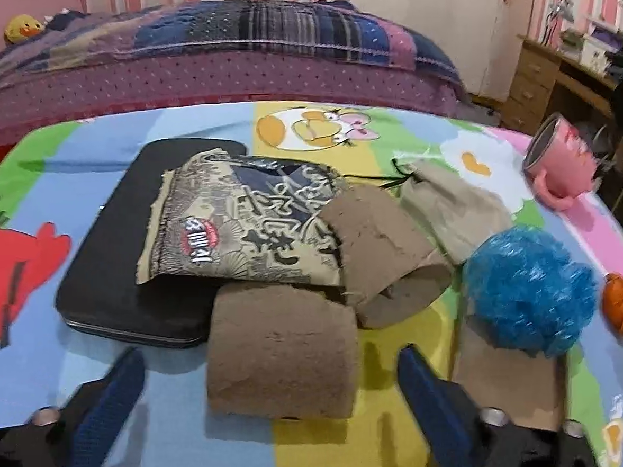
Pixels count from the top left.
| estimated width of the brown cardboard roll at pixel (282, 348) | 0.053 m |
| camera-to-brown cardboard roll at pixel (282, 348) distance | 0.113 m |
